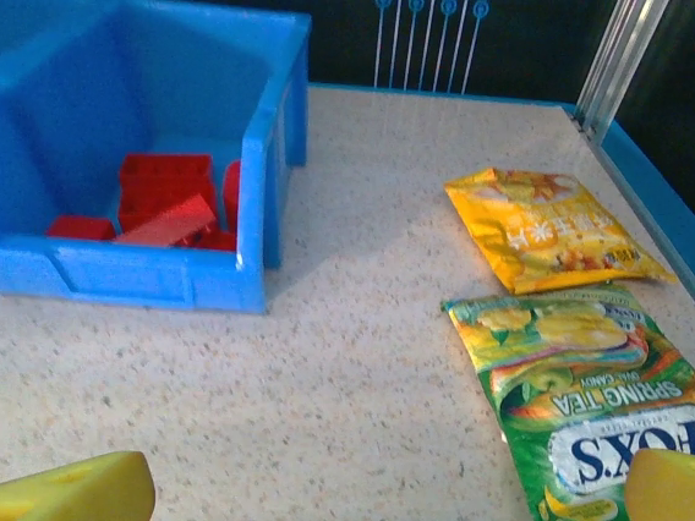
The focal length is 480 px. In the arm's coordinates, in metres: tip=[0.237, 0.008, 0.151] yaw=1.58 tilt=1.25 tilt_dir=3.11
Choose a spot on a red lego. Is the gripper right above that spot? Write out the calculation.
Red lego: at (67, 226)
Where the gripper would land: below the picture
Offset right in the picture: about -0.184 m
Offset up in the picture: about 0.196 m
Picture right, in the arm's axes = (cos(yaw), sin(yaw)) = (cos(1.58), sin(1.58)) = (-0.009, 1.000)
Picture up, in the arm's axes = (-sin(yaw), cos(yaw)) = (-1.000, -0.009)
Move = offset right * picture right + offset up * picture up = -0.184 * (-0.009, 1.000) + 0.196 * (-1.000, -0.009) = (-0.194, -0.186) m
New position = tip + move = (0.237, 0.008) + (-0.194, -0.186) = (0.043, -0.178) m
Length of the move = sqrt((-0.194)^2 + (-0.186)^2) = 0.269 m
Lined up (within 0.02 m)? 0.269 >= 0.02, so no
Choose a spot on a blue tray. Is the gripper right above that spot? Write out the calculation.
Blue tray: at (94, 82)
Where the gripper would land: below the picture
Offset right in the picture: about -0.195 m
Offset up in the picture: about 0.297 m
Picture right, in the arm's axes = (cos(yaw), sin(yaw)) = (cos(1.58), sin(1.58)) = (-0.009, 1.000)
Picture up, in the arm's axes = (-sin(yaw), cos(yaw)) = (-1.000, -0.009)
Move = offset right * picture right + offset up * picture up = -0.195 * (-0.009, 1.000) + 0.297 * (-1.000, -0.009) = (-0.295, -0.198) m
New position = tip + move = (0.237, 0.008) + (-0.295, -0.198) = (-0.058, -0.190) m
Length of the move = sqrt((-0.295)^2 + (-0.198)^2) = 0.355 m
Lined up (within 0.02 m)? 0.355 >= 0.02, so no
